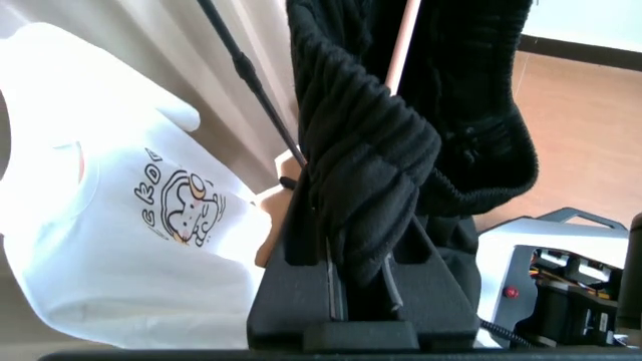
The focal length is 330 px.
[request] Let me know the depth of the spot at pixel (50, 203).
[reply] 12.8 inches
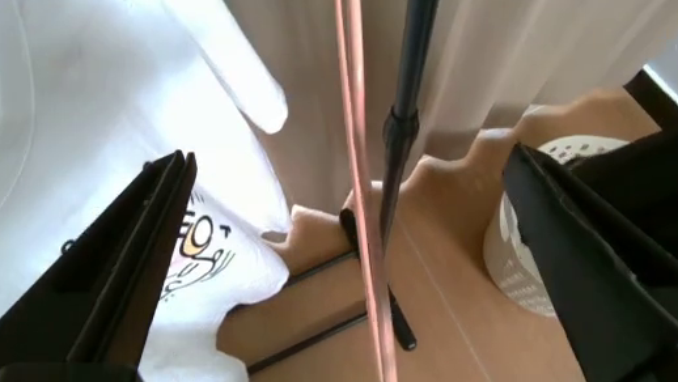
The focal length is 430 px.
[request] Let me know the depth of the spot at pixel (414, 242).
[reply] 46.9 inches
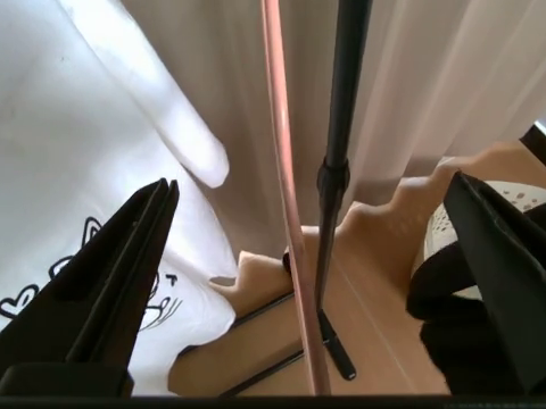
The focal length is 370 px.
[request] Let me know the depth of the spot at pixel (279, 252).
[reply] 45.1 inches
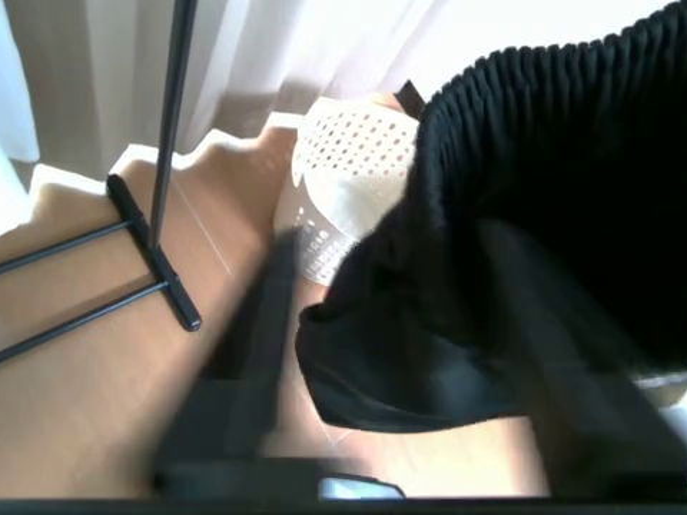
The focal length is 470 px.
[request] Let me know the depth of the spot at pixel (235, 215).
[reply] 46.8 inches
